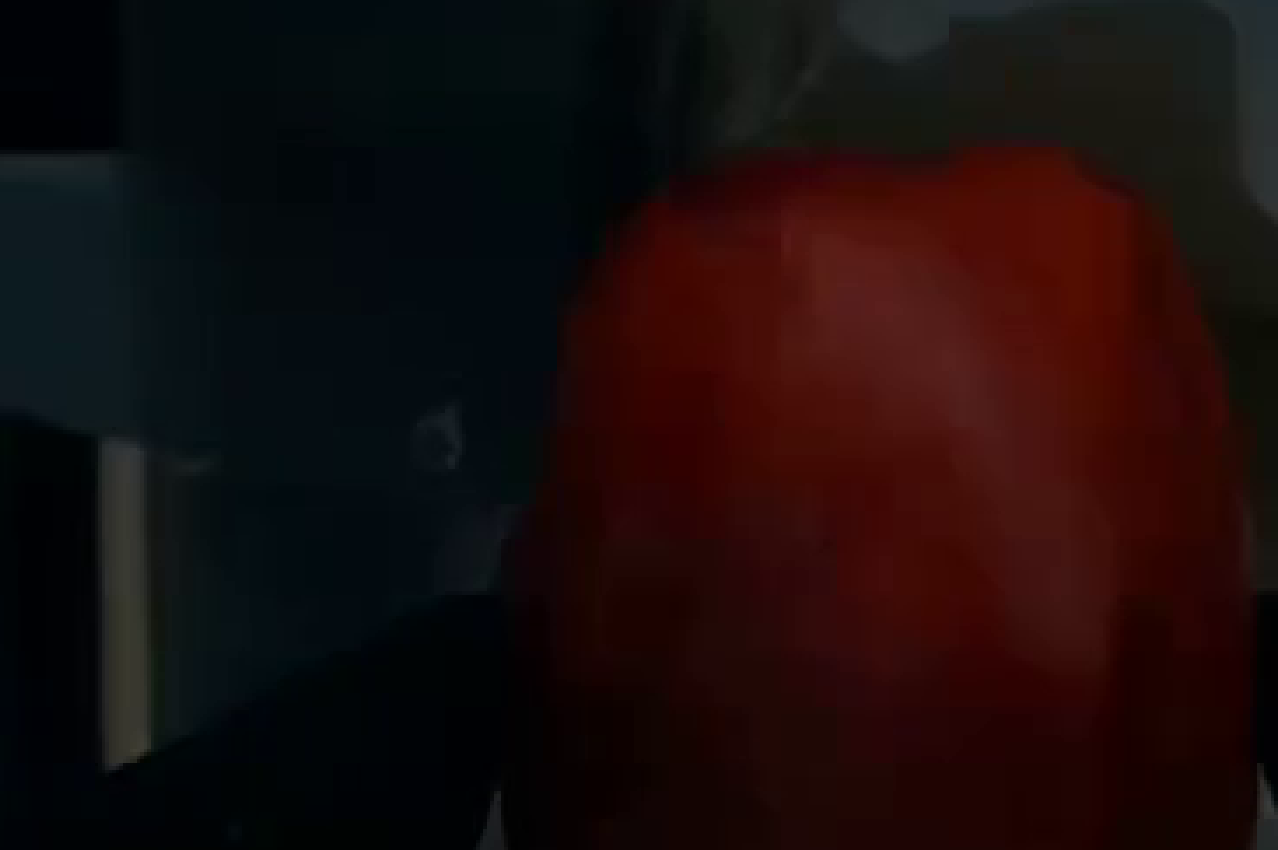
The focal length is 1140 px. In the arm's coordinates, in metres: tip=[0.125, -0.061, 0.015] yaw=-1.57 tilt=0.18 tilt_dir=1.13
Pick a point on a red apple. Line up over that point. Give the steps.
Red apple: pixel (884, 613)
Going straight down, the gripper lands at: (894, 648)
Error right in the picture ≈ 0.001 m
Error up in the picture ≈ 0.013 m
Picture right, in the arm's axes = (cos(yaw), sin(yaw)) = (cos(-1.57), sin(-1.57)) = (0.001, -1.000)
Picture up, in the arm's axes = (-sin(yaw), cos(yaw)) = (1.000, 0.001)
Move = error right × picture right + error up × picture up = 0.001 × (0.001, -1.000) + 0.013 × (1.000, 0.001) = (0.013, -0.001) m
Target = tip + move = (0.125, -0.061) + (0.013, -0.001) = (0.138, -0.062) m
Distance to move = √(0.013² + (-0.001)²) = 0.013 m
Lined up before moving (within 0.02 m)? 0.013 < 0.02, so yes
